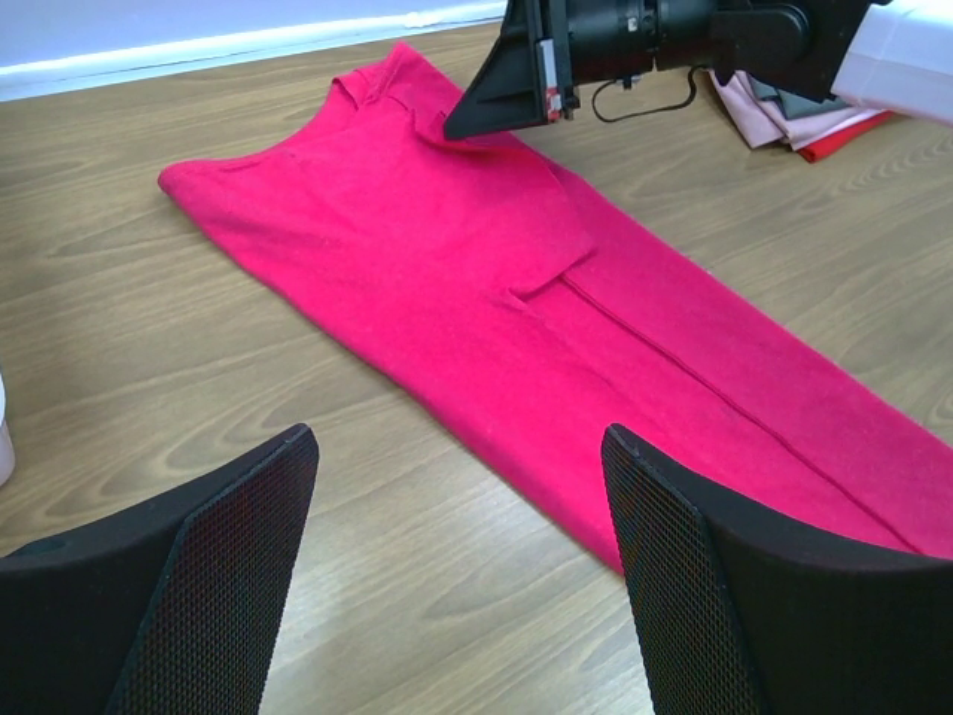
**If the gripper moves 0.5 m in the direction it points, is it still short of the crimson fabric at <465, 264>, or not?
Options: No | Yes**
No

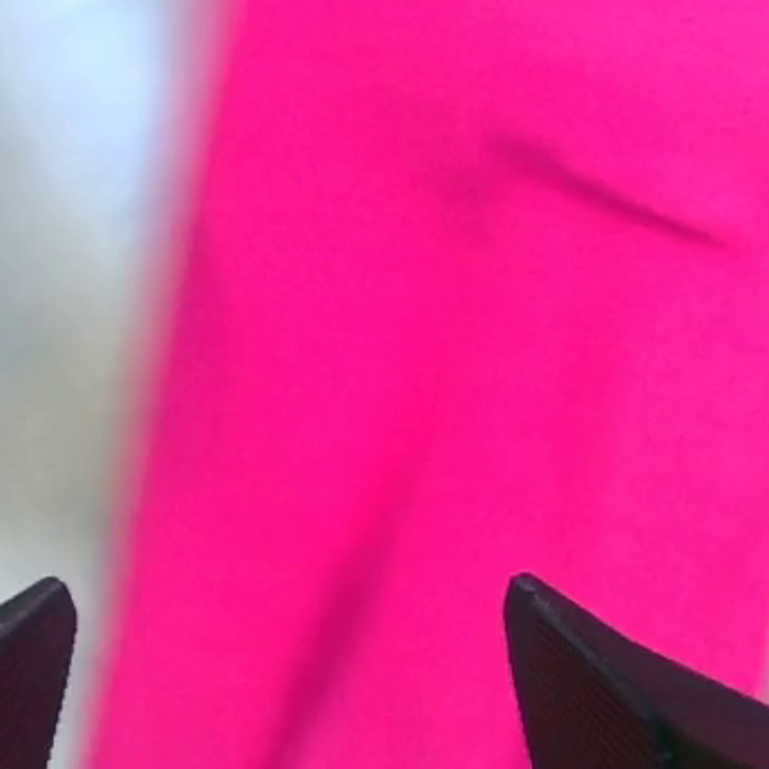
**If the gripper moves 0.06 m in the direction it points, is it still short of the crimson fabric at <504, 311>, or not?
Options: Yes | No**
Yes

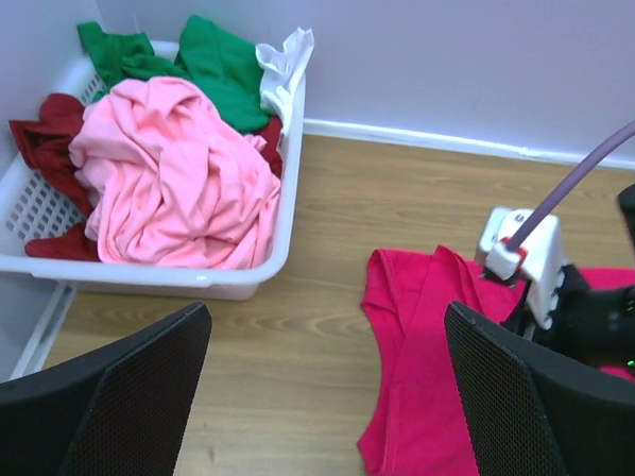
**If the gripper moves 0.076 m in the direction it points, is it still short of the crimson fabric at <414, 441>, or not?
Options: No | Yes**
No

